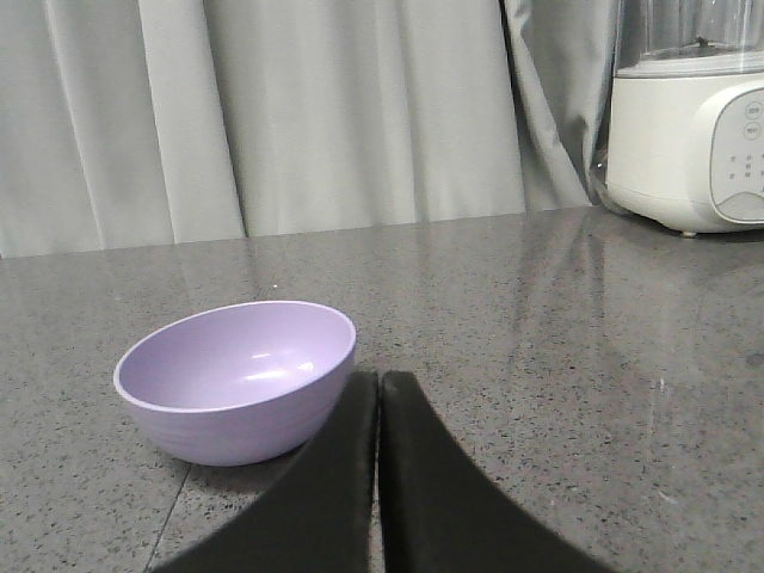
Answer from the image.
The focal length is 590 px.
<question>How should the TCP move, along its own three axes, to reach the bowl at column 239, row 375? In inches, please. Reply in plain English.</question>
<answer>The fingertips will meet the bowl at column 239, row 375 after a gripper-frame move of 3.5 in to the left, 5.2 in down and 9.3 in forward.</answer>
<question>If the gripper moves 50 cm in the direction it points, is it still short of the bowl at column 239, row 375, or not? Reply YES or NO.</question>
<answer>NO</answer>
